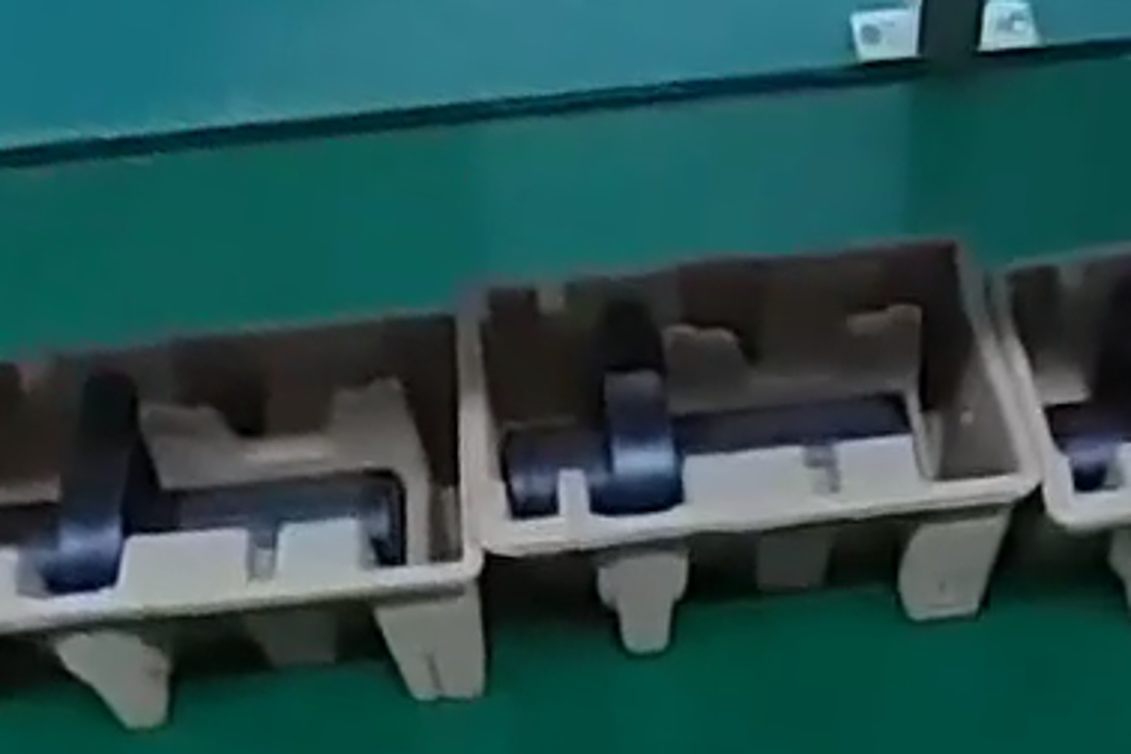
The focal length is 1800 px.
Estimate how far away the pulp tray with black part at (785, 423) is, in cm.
77.3
